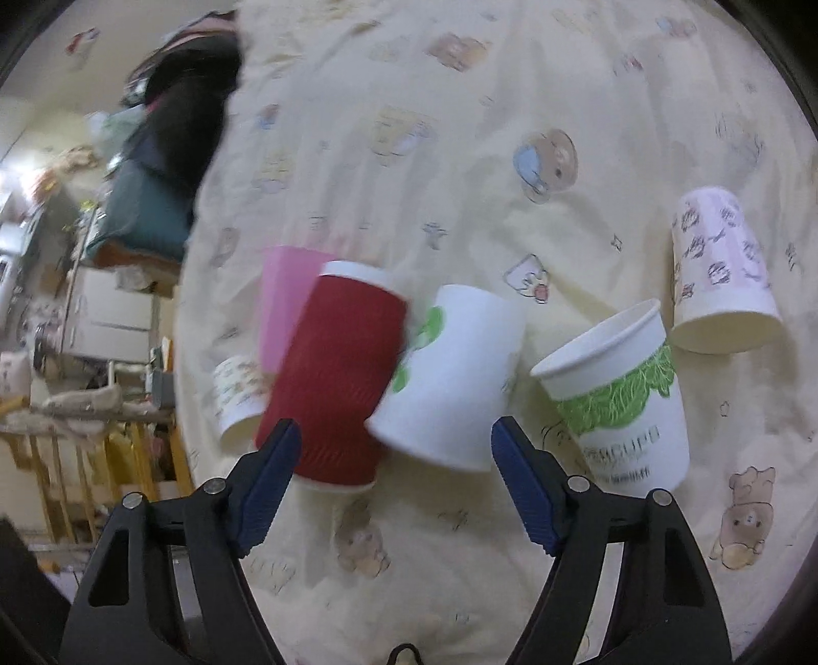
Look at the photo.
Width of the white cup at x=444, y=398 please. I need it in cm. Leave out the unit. 5.4
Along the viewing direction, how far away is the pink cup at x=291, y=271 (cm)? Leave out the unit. 20.8
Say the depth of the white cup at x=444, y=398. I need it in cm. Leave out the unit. 13.4
